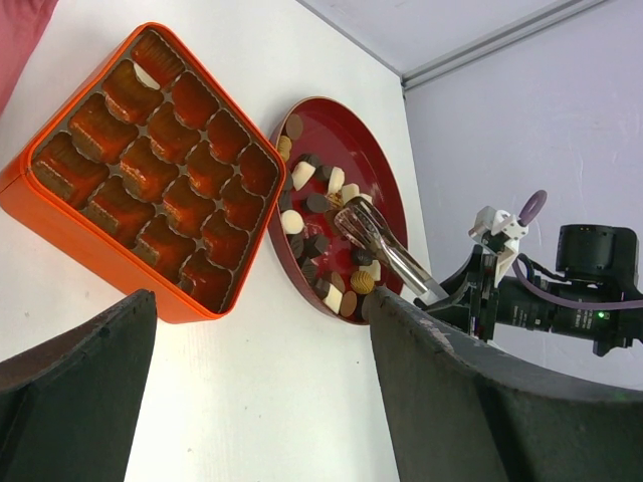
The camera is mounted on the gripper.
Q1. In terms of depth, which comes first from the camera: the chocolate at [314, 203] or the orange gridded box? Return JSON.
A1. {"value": "orange gridded box"}

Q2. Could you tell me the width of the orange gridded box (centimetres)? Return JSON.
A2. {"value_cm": 18.2}

